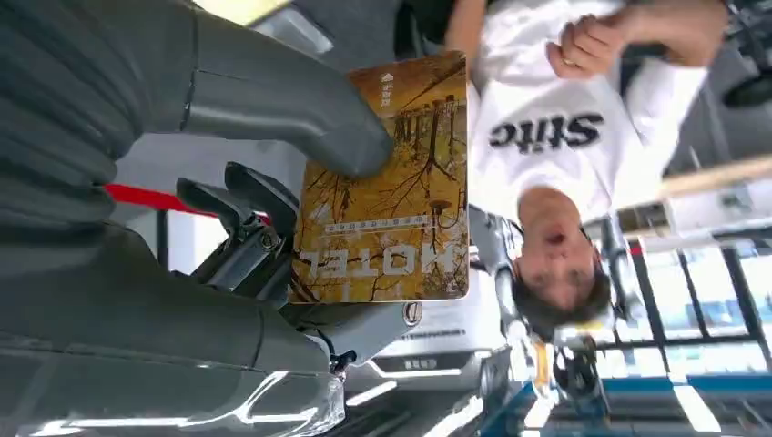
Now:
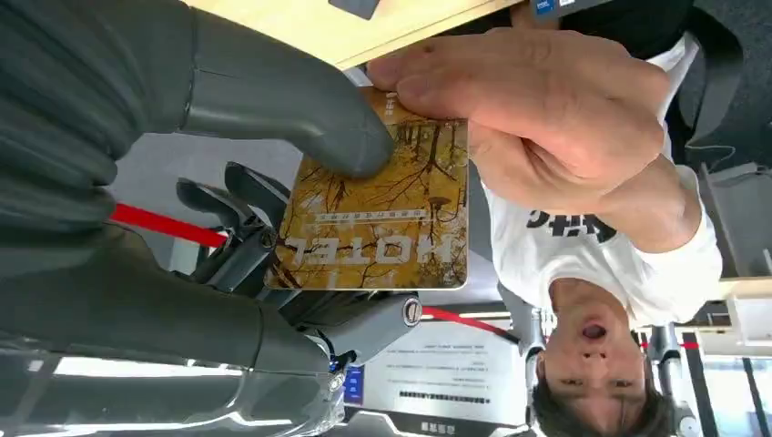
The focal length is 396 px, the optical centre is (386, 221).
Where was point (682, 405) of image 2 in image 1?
[630, 295]
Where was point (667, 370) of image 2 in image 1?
[617, 268]
